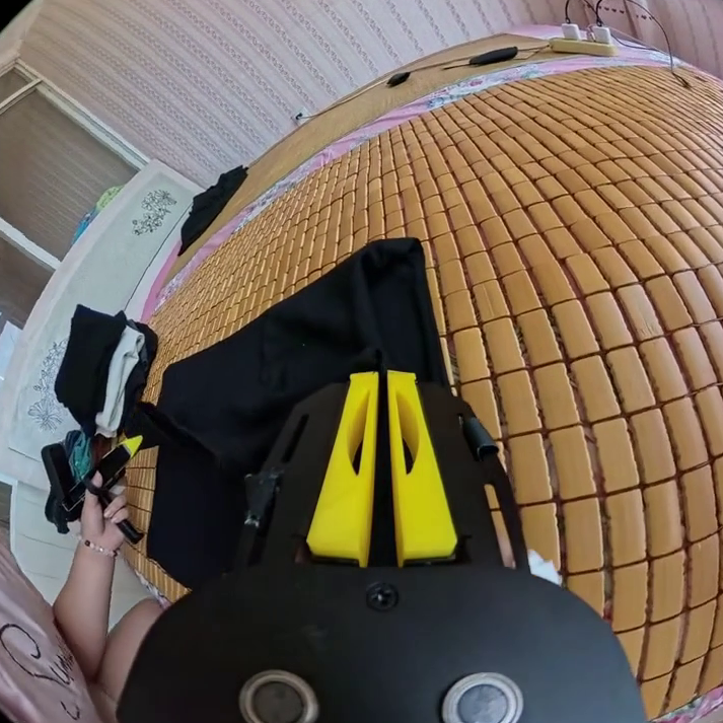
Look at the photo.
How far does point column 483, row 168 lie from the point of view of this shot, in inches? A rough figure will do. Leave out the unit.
10
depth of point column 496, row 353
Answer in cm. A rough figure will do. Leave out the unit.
17
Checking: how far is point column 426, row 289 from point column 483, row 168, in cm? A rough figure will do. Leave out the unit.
18
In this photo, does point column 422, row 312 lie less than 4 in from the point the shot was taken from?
nope
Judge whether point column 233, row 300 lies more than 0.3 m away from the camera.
yep
